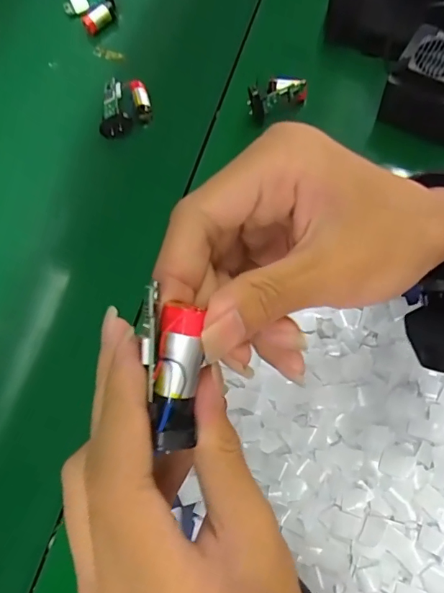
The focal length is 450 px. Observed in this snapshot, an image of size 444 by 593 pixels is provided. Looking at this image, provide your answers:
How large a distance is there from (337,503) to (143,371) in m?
0.233

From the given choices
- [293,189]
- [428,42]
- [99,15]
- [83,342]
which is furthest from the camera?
[83,342]

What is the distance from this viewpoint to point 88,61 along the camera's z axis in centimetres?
50.3

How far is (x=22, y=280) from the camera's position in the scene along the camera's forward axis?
594 millimetres

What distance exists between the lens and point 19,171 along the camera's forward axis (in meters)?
0.560

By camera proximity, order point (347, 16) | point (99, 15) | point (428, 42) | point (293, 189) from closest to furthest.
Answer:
point (293, 189), point (428, 42), point (347, 16), point (99, 15)

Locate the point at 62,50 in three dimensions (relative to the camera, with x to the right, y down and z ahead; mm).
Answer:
(-164, -252, 507)

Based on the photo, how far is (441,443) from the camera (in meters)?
0.310

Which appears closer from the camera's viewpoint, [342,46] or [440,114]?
[440,114]

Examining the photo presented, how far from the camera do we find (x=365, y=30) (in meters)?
0.455

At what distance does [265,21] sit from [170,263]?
1.510 feet

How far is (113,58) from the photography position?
1.654 ft

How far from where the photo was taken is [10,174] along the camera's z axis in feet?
1.847

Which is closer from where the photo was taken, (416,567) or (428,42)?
(416,567)

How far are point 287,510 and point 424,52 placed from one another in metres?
0.385

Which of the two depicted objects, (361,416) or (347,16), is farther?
(347,16)

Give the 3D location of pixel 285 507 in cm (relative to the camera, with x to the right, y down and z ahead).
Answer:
(4.5, 15.1, 30.7)

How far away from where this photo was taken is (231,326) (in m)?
0.143

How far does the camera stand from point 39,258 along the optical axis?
1.935ft

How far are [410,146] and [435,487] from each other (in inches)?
12.60

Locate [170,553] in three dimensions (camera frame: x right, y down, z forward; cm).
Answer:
(-1.4, 6.9, 11.5)

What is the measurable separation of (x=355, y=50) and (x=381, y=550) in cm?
46.0

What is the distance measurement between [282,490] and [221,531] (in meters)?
0.183
